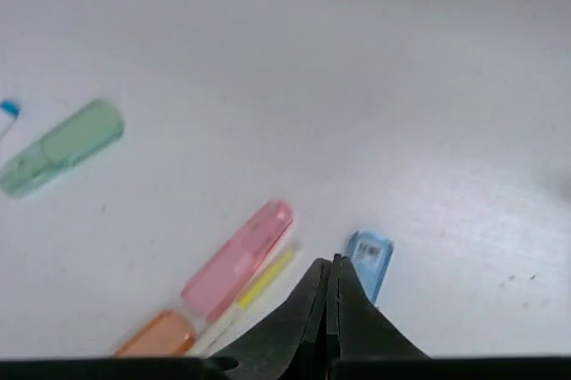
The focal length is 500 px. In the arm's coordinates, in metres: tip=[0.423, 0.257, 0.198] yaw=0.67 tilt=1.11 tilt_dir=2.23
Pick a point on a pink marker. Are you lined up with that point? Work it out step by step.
Pink marker: at (221, 278)
Spot straight below the gripper: (344, 295)
Error right in the picture ≈ -0.074 m
Error up in the picture ≈ 0.011 m
Picture right, in the arm's axes = (cos(yaw), sin(yaw)) = (cos(0.67), sin(0.67)) = (0.784, 0.621)
Picture up, in the arm's axes = (-sin(yaw), cos(yaw)) = (-0.621, 0.784)
Move = error right × picture right + error up × picture up = -0.074 × (0.784, 0.621) + 0.011 × (-0.621, 0.784) = (-0.065, -0.037) m
Target = tip + move = (0.423, 0.257) + (-0.065, -0.037) = (0.358, 0.220) m
Distance to move = √((-0.065)² + (-0.037)²) = 0.075 m
Lined up (within 0.02 m)? 0.075 ≥ 0.02, so no
